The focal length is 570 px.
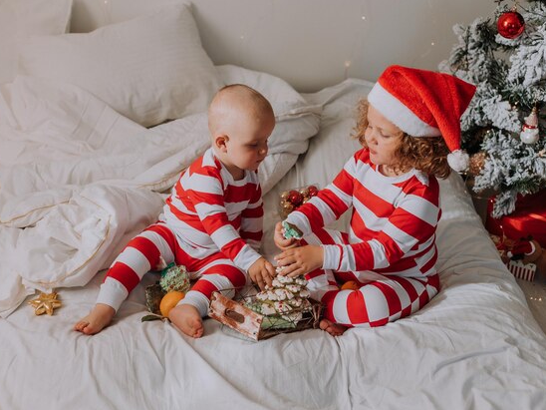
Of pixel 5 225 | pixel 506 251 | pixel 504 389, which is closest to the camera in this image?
pixel 504 389

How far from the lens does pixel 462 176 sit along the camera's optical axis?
218 centimetres

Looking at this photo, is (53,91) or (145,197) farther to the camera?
(53,91)

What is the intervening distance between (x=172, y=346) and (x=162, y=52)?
1230 mm

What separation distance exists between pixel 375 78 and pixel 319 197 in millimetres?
1119

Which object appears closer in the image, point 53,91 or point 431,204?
point 431,204

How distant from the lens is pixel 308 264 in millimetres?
1283

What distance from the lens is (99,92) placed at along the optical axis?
198 cm

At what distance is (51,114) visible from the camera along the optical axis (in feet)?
6.20

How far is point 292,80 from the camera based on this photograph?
2.41 metres

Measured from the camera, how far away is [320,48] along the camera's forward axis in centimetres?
235

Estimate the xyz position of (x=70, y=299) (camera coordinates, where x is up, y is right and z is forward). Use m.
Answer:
(-0.22, -0.48, 1.37)

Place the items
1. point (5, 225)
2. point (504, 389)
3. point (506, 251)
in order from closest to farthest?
point (504, 389), point (5, 225), point (506, 251)

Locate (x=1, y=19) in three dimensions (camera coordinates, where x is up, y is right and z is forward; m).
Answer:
(0.66, -0.97, 2.06)

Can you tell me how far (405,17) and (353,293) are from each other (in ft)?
4.58

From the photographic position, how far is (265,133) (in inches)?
54.0

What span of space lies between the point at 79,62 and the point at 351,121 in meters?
0.97

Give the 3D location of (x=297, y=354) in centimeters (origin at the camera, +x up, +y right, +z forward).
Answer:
(-31, 5, 120)

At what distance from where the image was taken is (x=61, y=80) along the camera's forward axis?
77.4 inches

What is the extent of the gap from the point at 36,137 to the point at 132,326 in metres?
0.89

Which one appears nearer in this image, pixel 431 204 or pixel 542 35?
pixel 431 204

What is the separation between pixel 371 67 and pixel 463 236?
3.35 ft

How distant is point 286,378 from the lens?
1.16 metres
